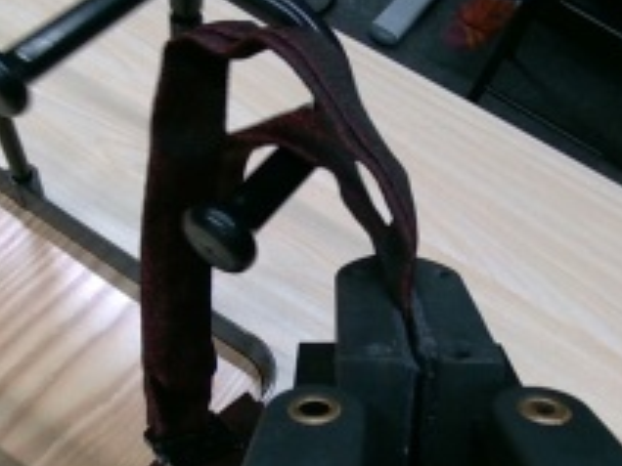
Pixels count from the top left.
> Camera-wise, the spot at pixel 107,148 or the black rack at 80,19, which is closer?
That would be the black rack at 80,19.
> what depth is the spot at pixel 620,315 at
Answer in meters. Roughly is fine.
The spot at pixel 620,315 sits about 0.34 m away.
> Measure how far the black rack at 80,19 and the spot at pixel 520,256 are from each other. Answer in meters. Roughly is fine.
Roughly 0.29 m in a straight line.
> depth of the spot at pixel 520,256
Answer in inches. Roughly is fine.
The depth is 14 in.
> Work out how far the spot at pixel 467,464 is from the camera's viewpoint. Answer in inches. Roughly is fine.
I'd say 3 in.
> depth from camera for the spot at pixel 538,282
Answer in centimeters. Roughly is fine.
34 cm or so.
